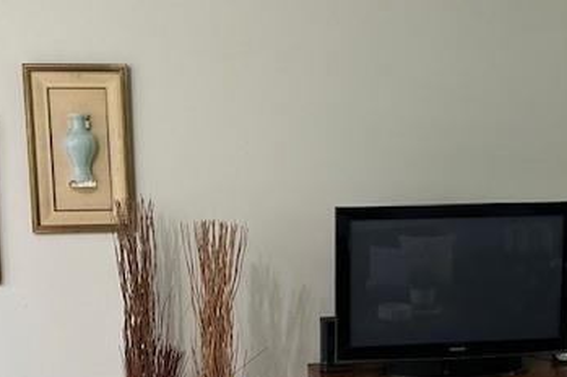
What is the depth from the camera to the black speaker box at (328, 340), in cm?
289.1
